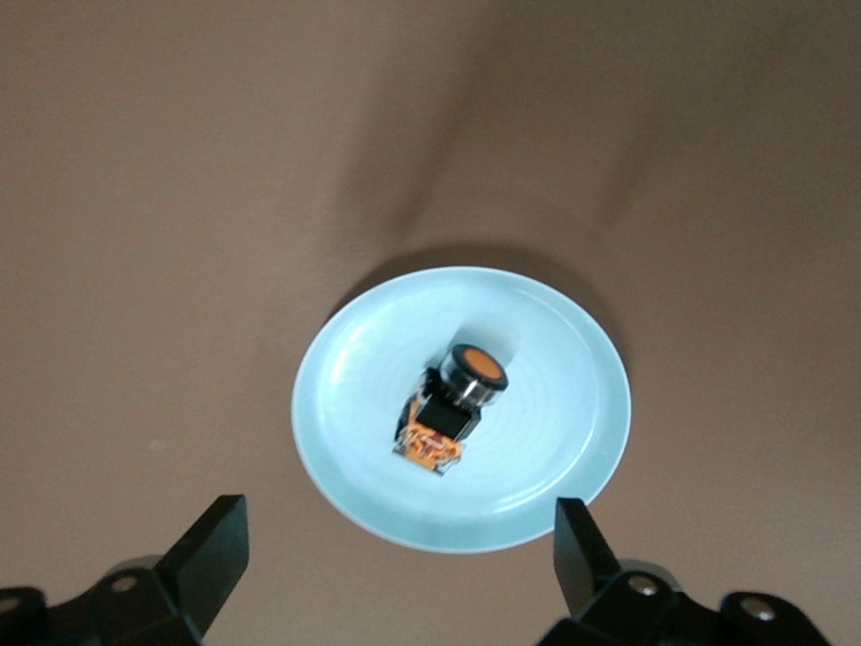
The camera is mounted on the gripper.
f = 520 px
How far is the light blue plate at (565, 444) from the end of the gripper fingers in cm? 16.7 cm.
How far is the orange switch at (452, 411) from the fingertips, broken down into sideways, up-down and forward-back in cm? Right: 1.9 cm; up: 1.1 cm; forward: 10.5 cm.
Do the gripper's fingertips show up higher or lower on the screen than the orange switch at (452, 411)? Lower.
